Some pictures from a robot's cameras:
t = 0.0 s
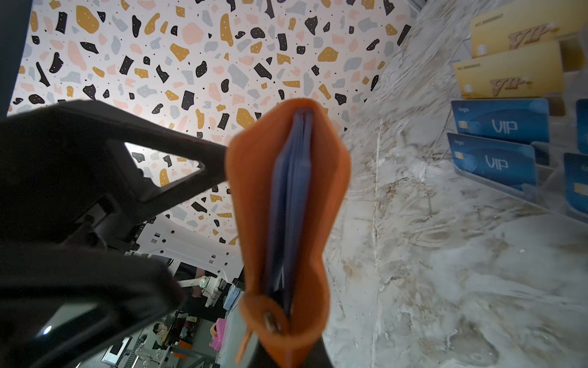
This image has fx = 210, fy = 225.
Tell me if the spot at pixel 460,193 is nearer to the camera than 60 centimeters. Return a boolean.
True
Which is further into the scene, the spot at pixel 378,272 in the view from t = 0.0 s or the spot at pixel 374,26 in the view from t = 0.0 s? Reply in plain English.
Farther: the spot at pixel 374,26 in the view from t = 0.0 s
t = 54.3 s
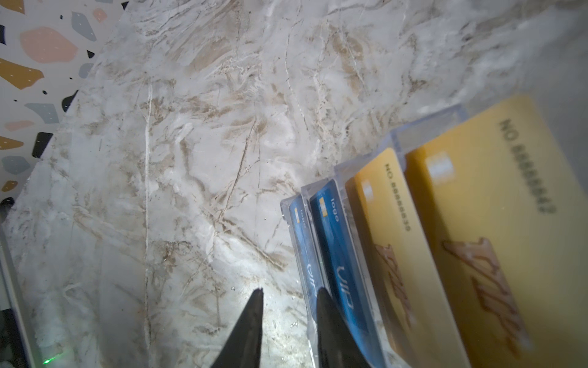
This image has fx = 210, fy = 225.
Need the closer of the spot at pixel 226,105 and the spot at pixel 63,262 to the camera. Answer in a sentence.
The spot at pixel 226,105 is nearer.
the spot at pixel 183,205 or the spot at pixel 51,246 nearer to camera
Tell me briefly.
Should be the spot at pixel 183,205.
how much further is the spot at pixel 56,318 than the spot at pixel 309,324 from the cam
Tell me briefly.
Looks like 11.2 centimeters.
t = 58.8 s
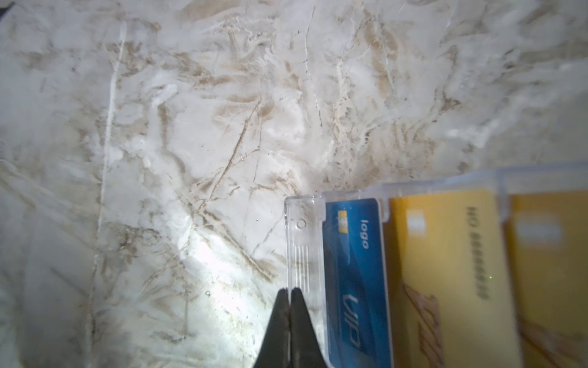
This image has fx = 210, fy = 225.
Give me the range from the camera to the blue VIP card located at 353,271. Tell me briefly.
Looks like 9.9 centimeters.
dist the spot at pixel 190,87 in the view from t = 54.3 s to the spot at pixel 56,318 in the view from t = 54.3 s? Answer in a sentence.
That's roughly 34.5 centimeters.
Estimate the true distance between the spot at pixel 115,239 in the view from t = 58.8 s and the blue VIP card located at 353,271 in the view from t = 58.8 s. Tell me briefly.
Roughly 21.0 centimeters.
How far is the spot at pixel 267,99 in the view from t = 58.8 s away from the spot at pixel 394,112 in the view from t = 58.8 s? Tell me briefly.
Estimated: 10.3 centimeters.
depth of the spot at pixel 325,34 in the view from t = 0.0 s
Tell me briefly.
62.5 centimeters from the camera.
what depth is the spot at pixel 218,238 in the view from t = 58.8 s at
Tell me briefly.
17.1 centimeters, roughly.
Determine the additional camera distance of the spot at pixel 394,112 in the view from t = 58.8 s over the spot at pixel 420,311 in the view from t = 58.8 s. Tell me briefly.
7.8 centimeters more distance.
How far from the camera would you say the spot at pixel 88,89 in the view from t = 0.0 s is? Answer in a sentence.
I'd say 63.9 centimeters.
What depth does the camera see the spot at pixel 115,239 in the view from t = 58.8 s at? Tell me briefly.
Estimated at 18.8 centimeters.
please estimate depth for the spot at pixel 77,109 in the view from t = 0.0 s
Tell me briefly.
9.4 centimeters or so.
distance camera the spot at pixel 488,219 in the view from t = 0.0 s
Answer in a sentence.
It's about 20.8 centimeters away.
